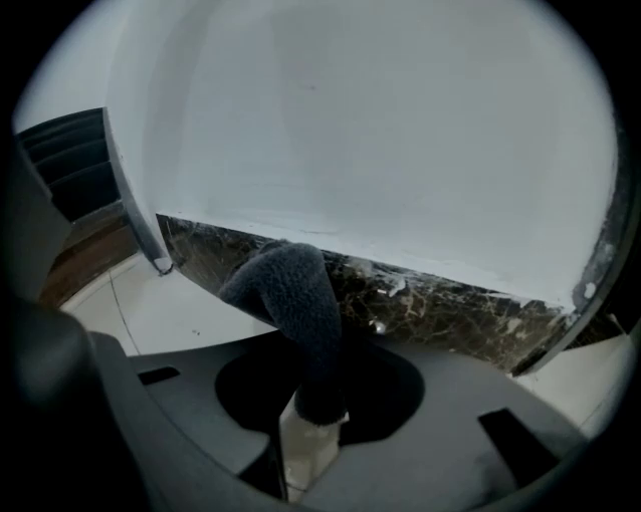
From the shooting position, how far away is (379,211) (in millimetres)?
89

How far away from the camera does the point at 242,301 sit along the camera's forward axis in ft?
0.281

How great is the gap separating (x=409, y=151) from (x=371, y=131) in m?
0.026

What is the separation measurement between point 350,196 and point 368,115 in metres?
0.053

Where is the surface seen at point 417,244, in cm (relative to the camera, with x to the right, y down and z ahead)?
(6.3, -0.7, 8.8)

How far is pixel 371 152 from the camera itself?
0.257 feet

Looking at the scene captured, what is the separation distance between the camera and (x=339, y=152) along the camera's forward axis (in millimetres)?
84

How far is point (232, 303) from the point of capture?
8.5cm

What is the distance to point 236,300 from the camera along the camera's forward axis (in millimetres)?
85

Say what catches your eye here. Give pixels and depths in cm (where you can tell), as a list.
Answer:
- dark fleecy cloth (291, 301): 8.3 cm
- dark marbled baseboard (451, 315)

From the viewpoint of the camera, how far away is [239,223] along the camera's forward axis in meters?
0.136

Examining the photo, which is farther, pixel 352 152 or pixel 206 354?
pixel 352 152

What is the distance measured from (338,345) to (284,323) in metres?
0.036

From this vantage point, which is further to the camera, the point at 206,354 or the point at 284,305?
the point at 284,305

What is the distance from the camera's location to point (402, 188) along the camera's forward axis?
0.260ft

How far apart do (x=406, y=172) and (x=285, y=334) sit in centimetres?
11.9

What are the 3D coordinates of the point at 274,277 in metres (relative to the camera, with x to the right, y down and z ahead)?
(-0.026, 0.012, 0.084)
